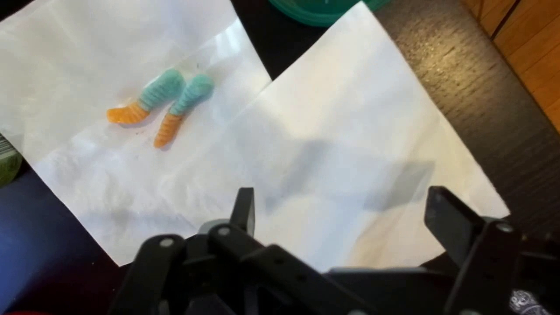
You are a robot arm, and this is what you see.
From where the picture was taken, the spot at pixel <19, 102> is about 20.1 cm away.
The straight-line distance between the spot at pixel <271, 75> and the spot at pixel <288, 68> is 1.1 cm.
The picture puts the spot at pixel <362, 176> at a depth of 20.8 cm.
The camera is separated from the spot at pixel <271, 75> by 19.0 cm.
Taking depth into account, the spot at pixel <263, 138> and the spot at pixel <191, 201> are 6.8 cm apart.
The spot at pixel <191, 201> sits 22.0 cm from the camera.
In camera coordinates, the spot at pixel <263, 138> has a depth of 20.2 cm.
